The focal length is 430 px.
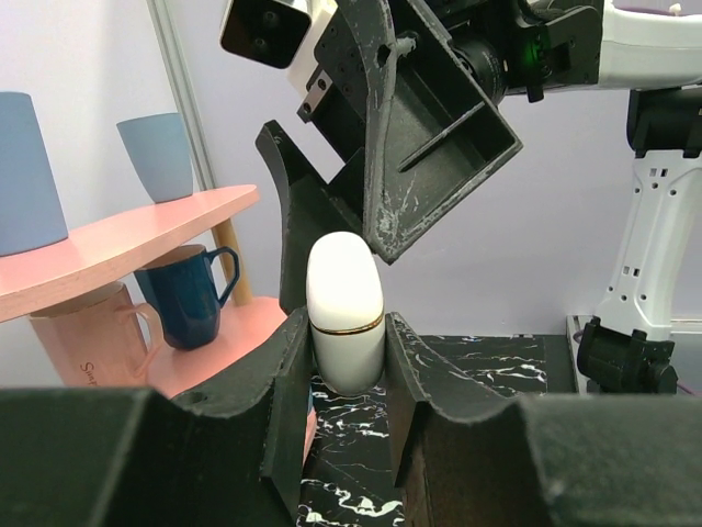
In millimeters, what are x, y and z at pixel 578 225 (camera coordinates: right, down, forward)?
(397, -74, 747)

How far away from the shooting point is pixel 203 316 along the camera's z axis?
512 mm

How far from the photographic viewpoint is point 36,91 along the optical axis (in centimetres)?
64.6

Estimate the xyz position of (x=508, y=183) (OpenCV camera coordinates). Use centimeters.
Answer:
(27.8, -14.9, 76.1)

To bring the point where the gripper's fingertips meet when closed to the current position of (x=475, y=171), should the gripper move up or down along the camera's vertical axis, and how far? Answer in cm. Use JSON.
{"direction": "up", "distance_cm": 5.8}

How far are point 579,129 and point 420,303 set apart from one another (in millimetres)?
431

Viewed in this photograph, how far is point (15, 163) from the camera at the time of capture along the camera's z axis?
1.210 feet

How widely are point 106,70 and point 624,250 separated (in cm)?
85.7

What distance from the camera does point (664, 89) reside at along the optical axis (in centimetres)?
39.9

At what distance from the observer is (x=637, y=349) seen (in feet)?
1.45

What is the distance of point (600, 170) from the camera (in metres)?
0.71

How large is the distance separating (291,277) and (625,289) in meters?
0.40

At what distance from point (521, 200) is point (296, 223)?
2.075ft

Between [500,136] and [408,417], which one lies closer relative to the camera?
[408,417]

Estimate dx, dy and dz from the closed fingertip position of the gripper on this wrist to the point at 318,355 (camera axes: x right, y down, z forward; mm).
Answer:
(-8, 6, -23)

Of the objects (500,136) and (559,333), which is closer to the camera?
(500,136)

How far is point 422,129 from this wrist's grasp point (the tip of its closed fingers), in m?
0.08

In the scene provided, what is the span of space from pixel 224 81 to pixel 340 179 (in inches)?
29.49

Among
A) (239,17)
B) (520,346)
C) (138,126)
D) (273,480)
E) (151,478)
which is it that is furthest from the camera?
(520,346)

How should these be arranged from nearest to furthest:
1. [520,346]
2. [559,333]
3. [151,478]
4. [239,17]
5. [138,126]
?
1. [151,478]
2. [239,17]
3. [138,126]
4. [520,346]
5. [559,333]

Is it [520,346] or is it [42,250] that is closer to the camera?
[42,250]

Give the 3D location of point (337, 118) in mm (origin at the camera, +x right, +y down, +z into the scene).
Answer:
(-9, -88, 252)

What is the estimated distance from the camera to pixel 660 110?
40.8 cm

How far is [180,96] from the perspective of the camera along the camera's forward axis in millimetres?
892

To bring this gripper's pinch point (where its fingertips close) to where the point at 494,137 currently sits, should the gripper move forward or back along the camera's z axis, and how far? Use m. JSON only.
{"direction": "forward", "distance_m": 0.025}

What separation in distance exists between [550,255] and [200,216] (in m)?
0.64

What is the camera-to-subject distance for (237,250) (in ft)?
1.94
